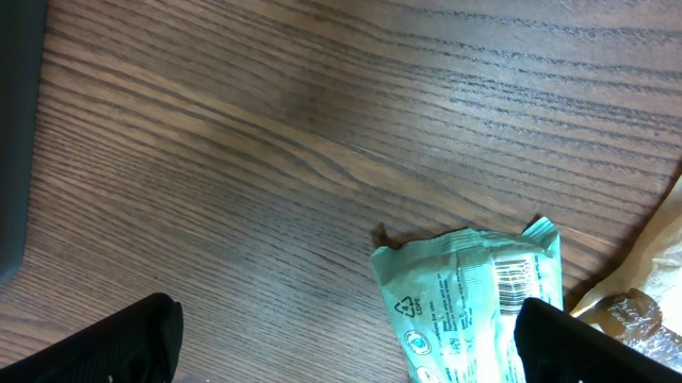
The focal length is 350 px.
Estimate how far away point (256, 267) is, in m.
0.180
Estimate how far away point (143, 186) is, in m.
0.174
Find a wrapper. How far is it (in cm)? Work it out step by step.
Location: (469, 309)
Endpoints: (390, 320), (562, 296)
Span in the image = sqrt((562 - 390)^2 + (320 - 296)^2) = 174 px
True span: about 7.4 cm
Distance = focal length * true span / span in the image = 350 * 7.4 / 174 = 14.9 cm
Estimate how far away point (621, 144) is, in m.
0.142
